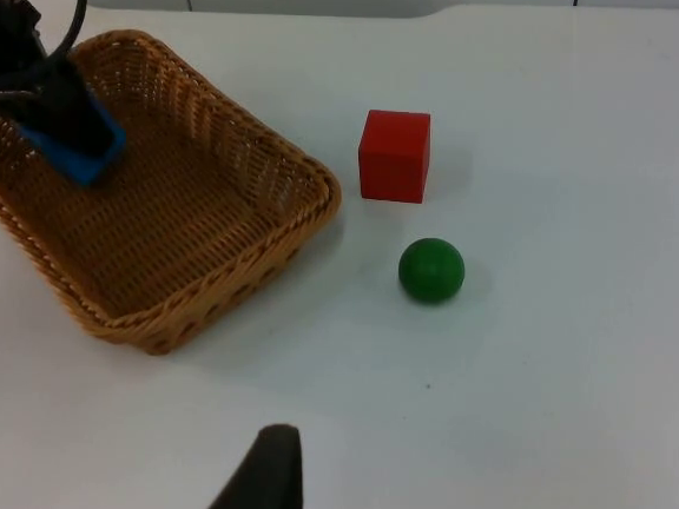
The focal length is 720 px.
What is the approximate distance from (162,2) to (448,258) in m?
0.517

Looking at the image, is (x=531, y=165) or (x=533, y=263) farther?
(x=531, y=165)

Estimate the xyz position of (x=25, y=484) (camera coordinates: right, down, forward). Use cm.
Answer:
(-18.0, 13.2, 40.9)

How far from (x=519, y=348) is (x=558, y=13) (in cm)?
39.9

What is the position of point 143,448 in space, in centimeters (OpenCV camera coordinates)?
(-11.5, 11.4, 42.0)

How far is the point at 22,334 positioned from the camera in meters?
0.483

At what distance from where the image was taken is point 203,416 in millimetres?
432

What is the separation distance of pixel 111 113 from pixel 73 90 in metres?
0.156

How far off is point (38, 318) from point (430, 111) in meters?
0.353

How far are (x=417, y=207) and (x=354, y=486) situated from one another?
0.226 m

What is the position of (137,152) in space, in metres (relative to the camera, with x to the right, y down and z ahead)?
(-0.164, -0.083, 0.589)

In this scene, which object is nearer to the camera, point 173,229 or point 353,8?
point 173,229

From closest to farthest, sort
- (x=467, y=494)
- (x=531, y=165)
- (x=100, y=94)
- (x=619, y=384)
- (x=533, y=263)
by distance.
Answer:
(x=467, y=494) < (x=619, y=384) < (x=533, y=263) < (x=531, y=165) < (x=100, y=94)

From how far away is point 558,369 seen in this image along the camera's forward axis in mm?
440

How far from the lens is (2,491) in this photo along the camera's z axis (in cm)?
40.6

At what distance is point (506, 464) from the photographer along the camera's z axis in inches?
15.76

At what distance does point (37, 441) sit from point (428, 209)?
0.309 m

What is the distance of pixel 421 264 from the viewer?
45.9 centimetres

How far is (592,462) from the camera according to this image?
39.8 cm

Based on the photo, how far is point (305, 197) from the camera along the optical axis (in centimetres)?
49.1

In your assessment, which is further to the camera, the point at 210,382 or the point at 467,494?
the point at 210,382

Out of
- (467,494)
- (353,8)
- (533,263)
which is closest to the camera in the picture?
(467,494)

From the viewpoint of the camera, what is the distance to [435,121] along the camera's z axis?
610mm
